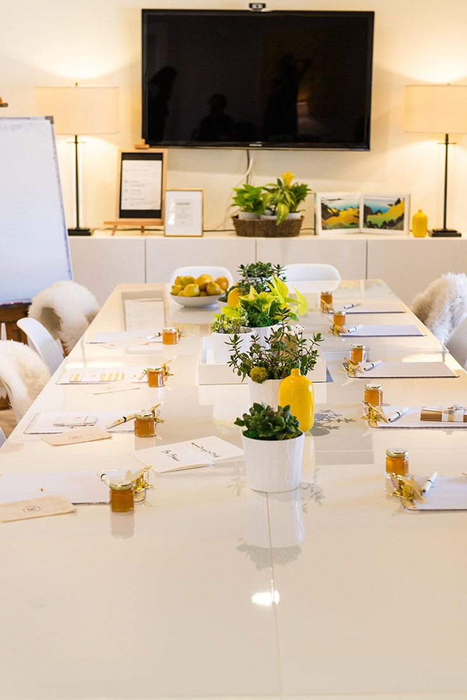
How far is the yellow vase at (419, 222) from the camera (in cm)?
578.9
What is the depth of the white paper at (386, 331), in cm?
334.4
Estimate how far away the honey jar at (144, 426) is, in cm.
205.2
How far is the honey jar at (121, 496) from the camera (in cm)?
159.3
